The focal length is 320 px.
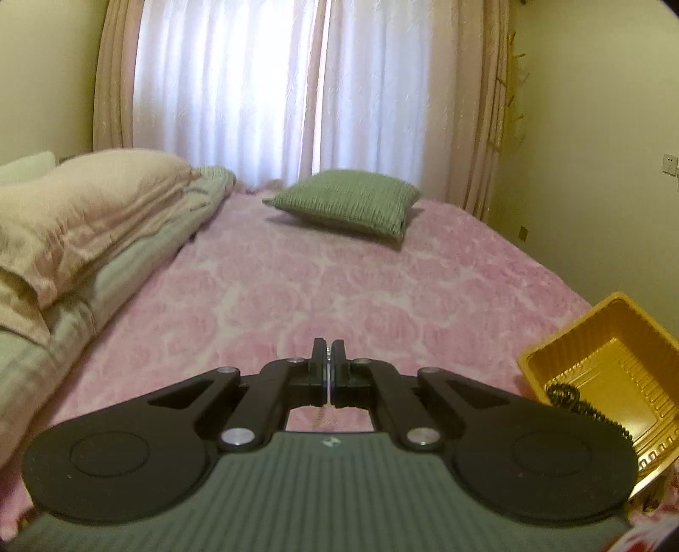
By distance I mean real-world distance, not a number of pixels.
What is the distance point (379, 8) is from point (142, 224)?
5.937ft

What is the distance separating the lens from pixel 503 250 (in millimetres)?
846

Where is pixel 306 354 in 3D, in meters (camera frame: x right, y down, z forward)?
(-0.035, 0.118, 0.423)

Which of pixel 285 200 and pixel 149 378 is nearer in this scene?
pixel 149 378

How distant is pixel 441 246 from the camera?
2.862 feet

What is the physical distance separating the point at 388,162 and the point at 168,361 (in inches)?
68.18

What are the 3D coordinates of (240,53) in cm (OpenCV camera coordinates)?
(-52.9, -125.0, 148.3)

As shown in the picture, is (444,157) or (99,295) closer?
(99,295)

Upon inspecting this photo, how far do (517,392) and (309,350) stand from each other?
0.983ft

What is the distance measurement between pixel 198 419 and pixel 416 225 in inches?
40.68

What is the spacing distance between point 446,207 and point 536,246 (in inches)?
38.63

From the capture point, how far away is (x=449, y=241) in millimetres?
905

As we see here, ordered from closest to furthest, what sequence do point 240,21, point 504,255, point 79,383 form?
point 79,383 → point 504,255 → point 240,21

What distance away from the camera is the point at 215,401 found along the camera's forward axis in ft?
0.24

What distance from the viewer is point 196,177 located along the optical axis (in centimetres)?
87.7

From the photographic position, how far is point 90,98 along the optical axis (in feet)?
4.65

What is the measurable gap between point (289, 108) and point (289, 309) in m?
1.48

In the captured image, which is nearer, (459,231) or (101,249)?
(101,249)

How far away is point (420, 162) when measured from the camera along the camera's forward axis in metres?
1.84

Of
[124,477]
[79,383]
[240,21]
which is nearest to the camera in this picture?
[124,477]

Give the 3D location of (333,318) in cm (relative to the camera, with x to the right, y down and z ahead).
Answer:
(0.3, 8.2, 51.2)

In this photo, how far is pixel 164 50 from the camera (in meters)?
1.38

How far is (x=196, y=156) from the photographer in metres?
1.71
